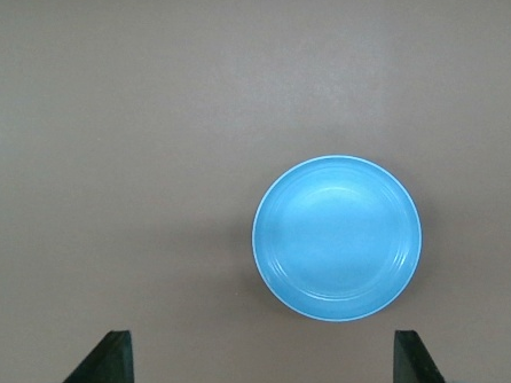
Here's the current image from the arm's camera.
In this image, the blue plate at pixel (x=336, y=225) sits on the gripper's right.
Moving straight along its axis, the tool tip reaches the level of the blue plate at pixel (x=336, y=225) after 373 millimeters.
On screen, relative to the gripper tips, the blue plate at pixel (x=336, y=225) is higher.
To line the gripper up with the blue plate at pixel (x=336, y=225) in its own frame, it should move 63 millimeters right and 35 millimeters down.
